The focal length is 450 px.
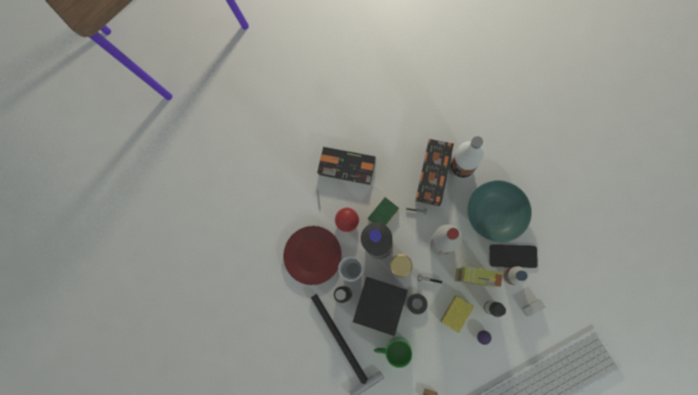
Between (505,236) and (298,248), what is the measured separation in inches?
25.94

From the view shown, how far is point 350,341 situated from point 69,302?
0.963m

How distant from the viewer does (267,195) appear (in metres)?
1.530

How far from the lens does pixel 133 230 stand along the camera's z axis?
155.4cm

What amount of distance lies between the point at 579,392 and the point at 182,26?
180.7 centimetres

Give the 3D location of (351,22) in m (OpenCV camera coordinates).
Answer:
(0.007, -0.628, 1.619)

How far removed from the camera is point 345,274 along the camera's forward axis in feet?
4.607

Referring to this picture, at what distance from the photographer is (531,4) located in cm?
156.3

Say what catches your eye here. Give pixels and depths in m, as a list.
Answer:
- ball [484, 337]: 1.336 m
- bottle [515, 276]: 1.297 m
- block [532, 308]: 1.345 m

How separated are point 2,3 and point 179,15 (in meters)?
0.748

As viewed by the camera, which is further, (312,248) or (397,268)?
(312,248)

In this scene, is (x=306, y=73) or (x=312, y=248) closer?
(x=312, y=248)

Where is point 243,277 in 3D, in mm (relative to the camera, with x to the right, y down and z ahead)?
(-348, 264, 1485)

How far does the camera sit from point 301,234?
147.9 cm

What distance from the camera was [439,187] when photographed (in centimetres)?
140.4

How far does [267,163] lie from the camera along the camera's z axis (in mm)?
1551

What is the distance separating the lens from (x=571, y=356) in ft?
4.352
